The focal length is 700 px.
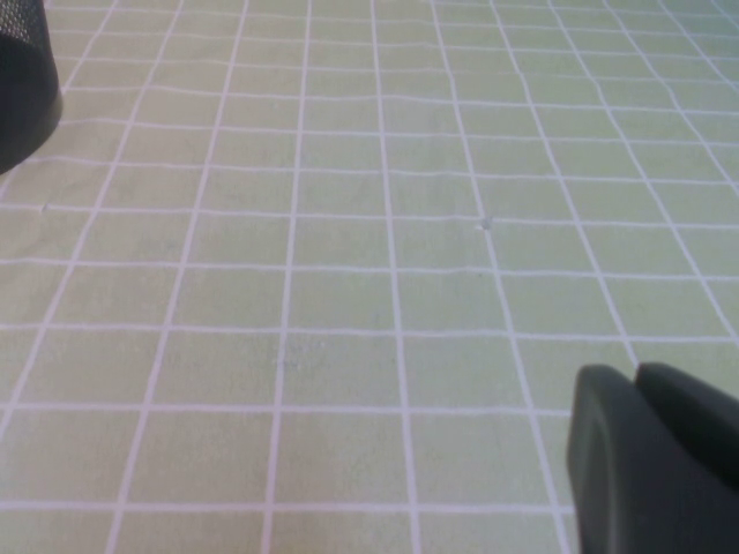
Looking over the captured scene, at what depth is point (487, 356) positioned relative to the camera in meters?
0.302

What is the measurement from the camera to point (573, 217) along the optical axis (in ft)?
1.231

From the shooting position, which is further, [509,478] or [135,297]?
[135,297]

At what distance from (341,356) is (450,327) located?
0.052m

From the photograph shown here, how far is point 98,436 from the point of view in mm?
263

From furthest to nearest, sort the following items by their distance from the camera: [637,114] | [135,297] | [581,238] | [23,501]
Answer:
[637,114] → [581,238] → [135,297] → [23,501]

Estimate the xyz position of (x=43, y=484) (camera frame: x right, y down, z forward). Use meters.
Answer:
(-0.113, 0.067, 0.248)

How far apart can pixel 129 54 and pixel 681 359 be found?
0.395 meters

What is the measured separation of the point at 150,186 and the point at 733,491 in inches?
13.56

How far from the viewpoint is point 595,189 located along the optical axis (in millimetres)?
394

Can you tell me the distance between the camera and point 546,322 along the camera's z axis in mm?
318

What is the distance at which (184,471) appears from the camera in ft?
0.833

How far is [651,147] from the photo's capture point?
1.409 ft

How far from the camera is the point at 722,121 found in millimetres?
456

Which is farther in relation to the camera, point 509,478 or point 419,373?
point 419,373

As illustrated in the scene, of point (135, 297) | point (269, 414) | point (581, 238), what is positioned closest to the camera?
point (269, 414)

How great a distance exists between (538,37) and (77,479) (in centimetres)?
44.9

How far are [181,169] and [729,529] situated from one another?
0.358 metres

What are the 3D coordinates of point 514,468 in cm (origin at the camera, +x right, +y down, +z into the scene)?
(5.5, 6.6, 26.2)

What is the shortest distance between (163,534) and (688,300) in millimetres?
252

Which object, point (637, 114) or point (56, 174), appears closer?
point (56, 174)

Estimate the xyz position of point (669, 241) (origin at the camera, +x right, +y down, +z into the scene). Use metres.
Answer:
(0.156, -0.026, 0.365)

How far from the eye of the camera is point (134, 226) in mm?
351
